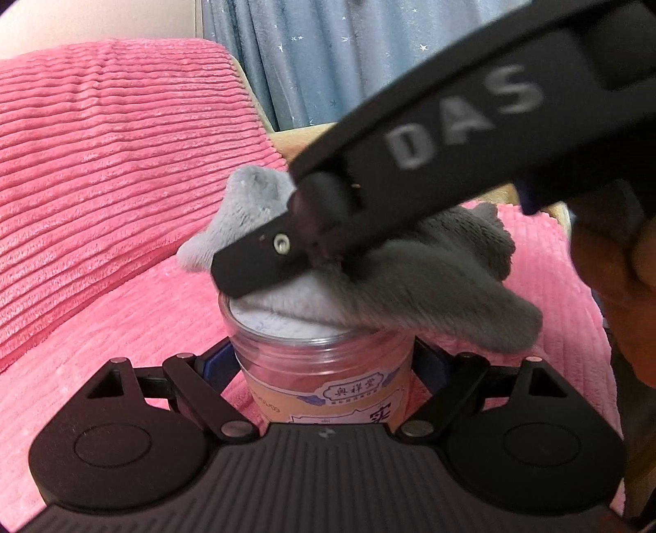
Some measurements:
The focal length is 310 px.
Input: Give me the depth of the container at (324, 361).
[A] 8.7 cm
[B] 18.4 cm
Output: A
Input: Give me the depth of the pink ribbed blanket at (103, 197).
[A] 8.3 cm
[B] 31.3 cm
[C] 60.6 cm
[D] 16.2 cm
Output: B
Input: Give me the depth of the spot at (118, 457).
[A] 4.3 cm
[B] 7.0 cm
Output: A
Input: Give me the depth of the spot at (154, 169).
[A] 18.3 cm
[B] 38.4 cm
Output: B
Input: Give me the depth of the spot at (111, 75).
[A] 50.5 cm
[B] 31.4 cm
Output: B
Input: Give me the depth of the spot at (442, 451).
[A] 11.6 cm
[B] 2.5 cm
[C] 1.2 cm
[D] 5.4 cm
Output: D
